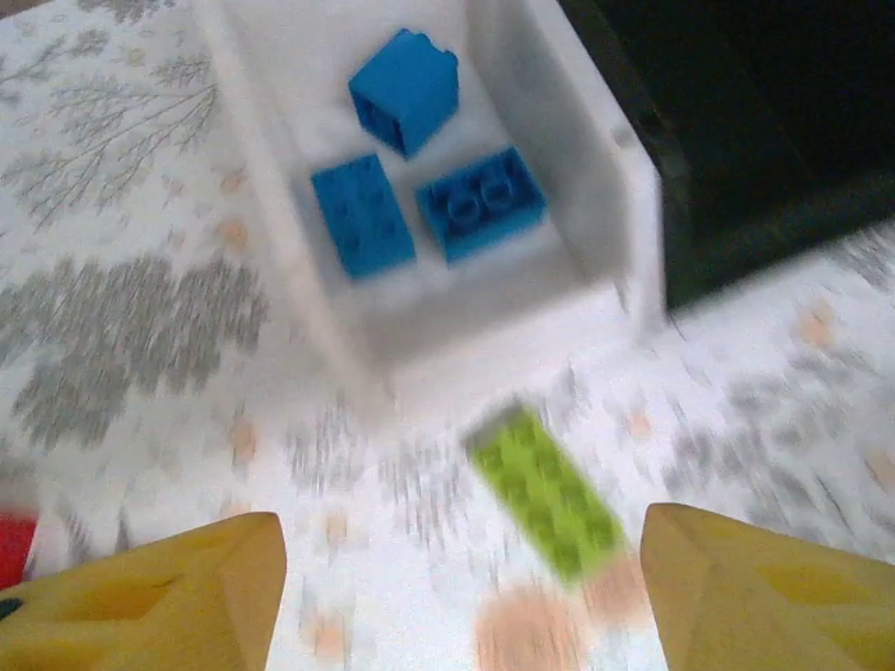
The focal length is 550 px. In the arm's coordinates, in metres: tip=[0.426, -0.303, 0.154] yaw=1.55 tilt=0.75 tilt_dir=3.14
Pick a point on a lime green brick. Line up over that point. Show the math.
Lime green brick: pixel (546, 489)
Where the gripper would land: (466, 515)
Error right in the image ~ 0.031 m
Error up in the image ~ 0.010 m
Image right, in the arm's axes = (cos(yaw), sin(yaw)) = (cos(1.55), sin(1.55)) = (0.021, 1.000)
Image up, in the arm's axes = (-sin(yaw), cos(yaw)) = (-1.000, 0.021)
Move = error right * image right + error up * image up = 0.031 * (0.021, 1.000) + 0.010 * (-1.000, 0.021) = (-0.009, 0.031) m
Target = tip + move = (0.426, -0.303) + (-0.009, 0.031) = (0.417, -0.272) m
Length of the move = sqrt((-0.009)**2 + 0.031**2) = 0.032 m
Already lined up (within 0.02 m)? 0.032 >= 0.02, so no
